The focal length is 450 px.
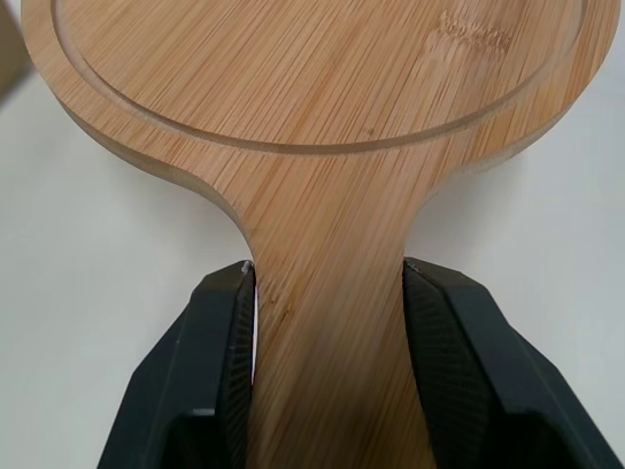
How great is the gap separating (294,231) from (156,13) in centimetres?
8.5

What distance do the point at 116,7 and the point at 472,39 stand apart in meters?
0.11

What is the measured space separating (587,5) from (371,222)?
103 millimetres

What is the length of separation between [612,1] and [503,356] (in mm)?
130

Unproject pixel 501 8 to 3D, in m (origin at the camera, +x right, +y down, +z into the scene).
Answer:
(0.057, -0.069, 0.137)

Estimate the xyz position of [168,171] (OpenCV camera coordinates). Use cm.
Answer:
(-3.9, -1.7, 11.8)

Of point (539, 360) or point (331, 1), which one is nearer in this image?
point (539, 360)

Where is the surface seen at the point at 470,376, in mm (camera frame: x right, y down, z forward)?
(22, 20, 64)

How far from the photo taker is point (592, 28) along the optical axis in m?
0.13

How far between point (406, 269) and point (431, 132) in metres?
0.04

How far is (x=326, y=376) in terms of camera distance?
87 millimetres

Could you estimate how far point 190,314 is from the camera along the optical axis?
70 millimetres

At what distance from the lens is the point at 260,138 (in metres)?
0.11

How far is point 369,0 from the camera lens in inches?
5.40

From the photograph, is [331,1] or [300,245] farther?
[331,1]

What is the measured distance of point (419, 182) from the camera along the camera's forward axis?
0.350 feet

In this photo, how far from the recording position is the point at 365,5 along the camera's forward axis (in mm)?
136

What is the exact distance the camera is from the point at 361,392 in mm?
86

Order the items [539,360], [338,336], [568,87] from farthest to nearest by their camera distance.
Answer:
[568,87] → [338,336] → [539,360]

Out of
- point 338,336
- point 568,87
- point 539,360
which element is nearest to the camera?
point 539,360

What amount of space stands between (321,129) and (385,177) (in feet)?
0.07

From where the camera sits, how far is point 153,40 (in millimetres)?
127

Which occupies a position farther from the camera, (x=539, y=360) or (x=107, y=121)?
(x=107, y=121)
